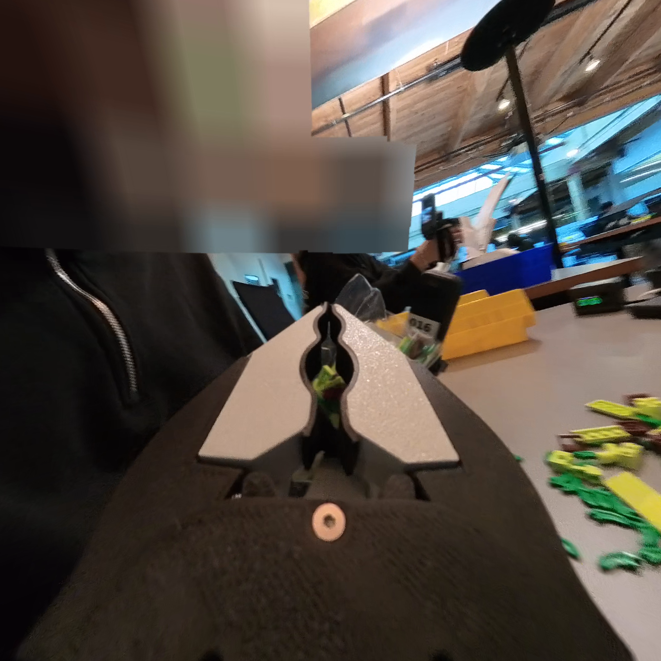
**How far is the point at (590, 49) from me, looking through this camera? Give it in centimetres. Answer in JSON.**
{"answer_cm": 410.6}

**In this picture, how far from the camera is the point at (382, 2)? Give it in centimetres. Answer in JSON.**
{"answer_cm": 195.6}

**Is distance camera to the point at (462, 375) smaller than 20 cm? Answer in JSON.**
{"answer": false}

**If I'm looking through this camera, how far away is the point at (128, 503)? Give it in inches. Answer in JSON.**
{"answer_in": 2.2}

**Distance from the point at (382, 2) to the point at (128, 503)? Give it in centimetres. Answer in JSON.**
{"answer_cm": 304.6}

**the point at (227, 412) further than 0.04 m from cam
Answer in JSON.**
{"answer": true}

